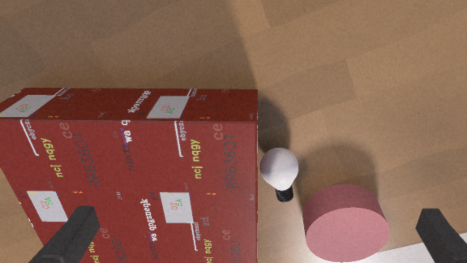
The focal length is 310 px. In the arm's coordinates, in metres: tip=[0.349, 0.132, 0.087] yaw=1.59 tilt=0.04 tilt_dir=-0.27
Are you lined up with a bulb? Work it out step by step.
Bulb: pixel (280, 171)
Going straight down, the gripper lands at: (260, 83)
Offset right in the image ≈ 0.012 m
Offset up in the image ≈ -0.048 m
Image right, in the arm's axes = (cos(yaw), sin(yaw)) = (cos(1.59), sin(1.59)) = (-0.019, 1.000)
Image up, in the arm's axes = (-sin(yaw), cos(yaw)) = (-1.000, -0.019)
Move = offset right × image right + offset up × image up = 0.012 × (-0.019, 1.000) + (-0.048) × (-1.000, -0.019) = (0.048, 0.013) m
Goal = tip + move = (0.349, 0.132) + (0.048, 0.013) = (0.397, 0.145) m
Length of the move = √(0.048² + 0.013²) = 0.050 m
Lined up (within 0.02 m)? 0.050 ≥ 0.02, so no
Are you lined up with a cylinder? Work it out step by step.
Cylinder: pixel (344, 223)
Going straight down, the gripper lands at: (260, 83)
Offset right in the image ≈ 0.058 m
Offset up in the image ≈ -0.094 m
Image right, in the arm's axes = (cos(yaw), sin(yaw)) = (cos(1.59), sin(1.59)) = (-0.019, 1.000)
Image up, in the arm's axes = (-sin(yaw), cos(yaw)) = (-1.000, -0.019)
Move = offset right × image right + offset up × image up = 0.058 × (-0.019, 1.000) + (-0.094) × (-1.000, -0.019) = (0.093, 0.060) m
Goal = tip + move = (0.349, 0.132) + (0.093, 0.060) = (0.442, 0.192) m
Length of the move = √(0.093² + 0.060²) = 0.111 m
Lined up (within 0.02 m)? 0.111 ≥ 0.02, so no
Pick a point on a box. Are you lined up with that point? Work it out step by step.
Box: pixel (139, 171)
Going straight down, the gripper lands at: (260, 83)
Offset right in the image ≈ -0.067 m
Offset up in the image ≈ -0.036 m
Image right, in the arm's axes = (cos(yaw), sin(yaw)) = (cos(1.59), sin(1.59)) = (-0.019, 1.000)
Image up, in the arm's axes = (-sin(yaw), cos(yaw)) = (-1.000, -0.019)
Move = offset right × image right + offset up × image up = -0.067 × (-0.019, 1.000) + (-0.036) × (-1.000, -0.019) = (0.037, -0.066) m
Goal = tip + move = (0.349, 0.132) + (0.037, -0.066) = (0.386, 0.066) m
Length of the move = √(0.037² + (-0.066)²) = 0.076 m
Lined up (within 0.02 m)? 0.076 ≥ 0.02, so no
